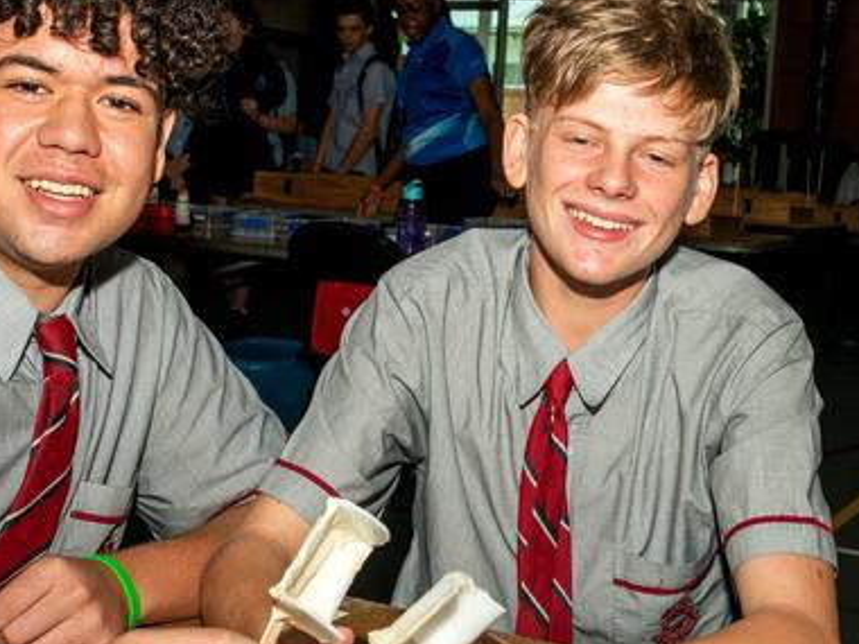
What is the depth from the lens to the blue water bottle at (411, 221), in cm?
498.0
